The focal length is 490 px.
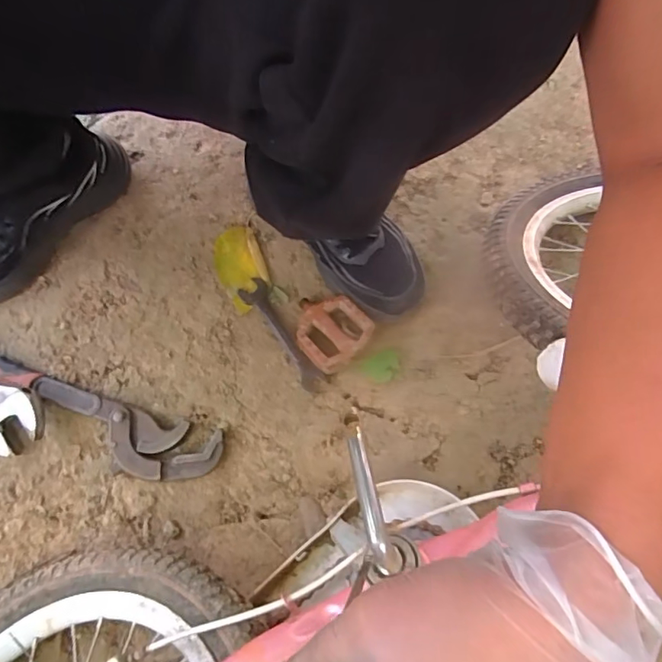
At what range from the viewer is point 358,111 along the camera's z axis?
0.720 feet

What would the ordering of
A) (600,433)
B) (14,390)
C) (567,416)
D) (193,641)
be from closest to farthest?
1. (600,433)
2. (567,416)
3. (193,641)
4. (14,390)

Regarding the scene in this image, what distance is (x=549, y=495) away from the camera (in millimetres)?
189

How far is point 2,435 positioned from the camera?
49.8 centimetres

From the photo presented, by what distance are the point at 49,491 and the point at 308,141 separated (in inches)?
17.97

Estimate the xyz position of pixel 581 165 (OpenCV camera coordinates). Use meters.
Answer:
(0.340, -0.225, 0.660)

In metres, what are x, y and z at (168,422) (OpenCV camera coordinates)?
(-0.175, 0.099, 0.524)

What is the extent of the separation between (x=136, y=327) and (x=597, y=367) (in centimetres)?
49.3

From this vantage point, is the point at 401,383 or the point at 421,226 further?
the point at 421,226

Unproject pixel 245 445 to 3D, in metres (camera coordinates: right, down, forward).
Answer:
(-0.091, 0.122, 0.519)

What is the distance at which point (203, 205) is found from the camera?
0.622 metres

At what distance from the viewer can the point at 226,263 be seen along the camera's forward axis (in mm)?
597

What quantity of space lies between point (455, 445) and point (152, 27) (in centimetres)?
45.4

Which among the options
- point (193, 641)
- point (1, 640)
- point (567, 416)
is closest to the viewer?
point (567, 416)

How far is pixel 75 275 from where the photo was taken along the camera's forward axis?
584 millimetres

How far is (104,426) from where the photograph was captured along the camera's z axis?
0.522m

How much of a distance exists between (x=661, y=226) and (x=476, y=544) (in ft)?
0.883

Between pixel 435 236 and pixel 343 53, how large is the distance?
1.398 feet

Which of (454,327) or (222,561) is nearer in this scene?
(222,561)

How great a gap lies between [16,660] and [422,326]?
504 mm

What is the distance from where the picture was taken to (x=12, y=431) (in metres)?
0.507

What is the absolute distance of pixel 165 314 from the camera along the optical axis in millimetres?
569

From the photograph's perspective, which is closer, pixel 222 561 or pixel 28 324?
pixel 222 561
